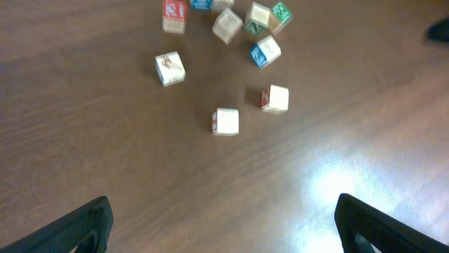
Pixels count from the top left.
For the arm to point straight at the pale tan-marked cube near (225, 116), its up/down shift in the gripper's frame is 5.2 cm down.
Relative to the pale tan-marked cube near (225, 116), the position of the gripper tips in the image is lower.
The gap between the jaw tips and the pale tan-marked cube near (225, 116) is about 22.1 cm.
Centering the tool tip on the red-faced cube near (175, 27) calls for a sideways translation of 7.2 cm to the left.
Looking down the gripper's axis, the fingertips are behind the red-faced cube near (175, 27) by 29.2 cm.
